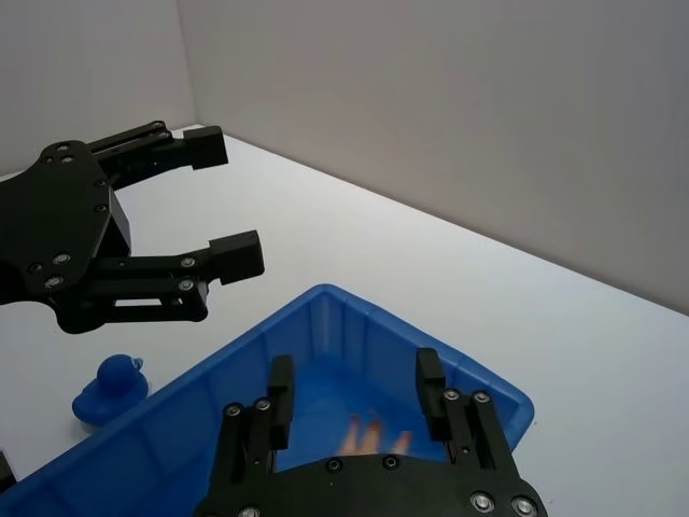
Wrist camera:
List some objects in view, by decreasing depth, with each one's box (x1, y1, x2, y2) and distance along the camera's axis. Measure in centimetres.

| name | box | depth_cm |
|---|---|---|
| blue plastic bin | [0, 285, 534, 517] | 34.9 |
| blue rubber duck | [72, 354, 149, 427] | 30.8 |

